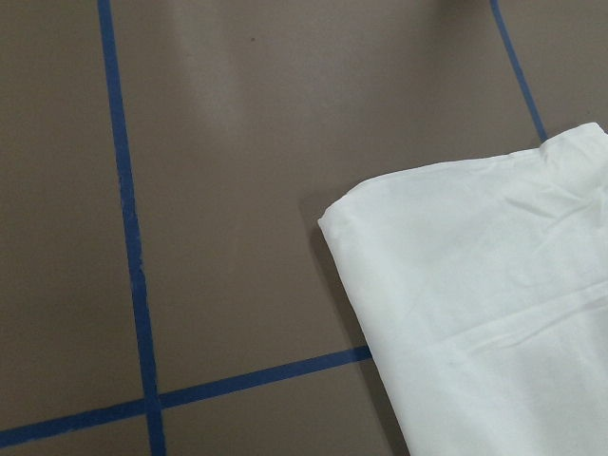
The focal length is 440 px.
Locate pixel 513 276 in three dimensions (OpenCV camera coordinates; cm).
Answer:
(18.3, 4.0, 38.6)

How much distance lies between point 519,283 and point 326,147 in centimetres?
20.6

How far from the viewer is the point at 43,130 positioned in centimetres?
32.7

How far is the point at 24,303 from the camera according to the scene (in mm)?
292

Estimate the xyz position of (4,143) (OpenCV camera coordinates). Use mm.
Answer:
(-217, -63, 318)

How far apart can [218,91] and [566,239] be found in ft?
1.13

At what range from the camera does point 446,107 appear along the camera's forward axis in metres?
0.43

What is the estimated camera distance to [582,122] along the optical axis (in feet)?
1.54

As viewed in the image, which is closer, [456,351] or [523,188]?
[456,351]

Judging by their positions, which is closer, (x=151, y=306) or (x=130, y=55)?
(x=151, y=306)

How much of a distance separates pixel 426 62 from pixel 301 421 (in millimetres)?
349

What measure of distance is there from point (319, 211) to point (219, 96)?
12.8cm

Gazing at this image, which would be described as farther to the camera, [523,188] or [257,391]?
[523,188]

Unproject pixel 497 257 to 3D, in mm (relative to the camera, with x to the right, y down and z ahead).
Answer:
(169, 24, 388)

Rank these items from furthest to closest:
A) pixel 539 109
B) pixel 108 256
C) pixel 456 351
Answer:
1. pixel 539 109
2. pixel 456 351
3. pixel 108 256

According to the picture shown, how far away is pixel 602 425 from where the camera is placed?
359mm

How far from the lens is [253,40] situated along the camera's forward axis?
1.297ft

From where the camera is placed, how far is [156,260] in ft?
1.05

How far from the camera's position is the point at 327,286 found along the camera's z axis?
34.6cm

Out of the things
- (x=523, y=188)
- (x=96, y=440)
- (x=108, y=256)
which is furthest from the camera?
(x=523, y=188)

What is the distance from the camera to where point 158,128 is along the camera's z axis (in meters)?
0.35

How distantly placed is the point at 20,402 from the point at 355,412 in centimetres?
22.2

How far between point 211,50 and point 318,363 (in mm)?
275
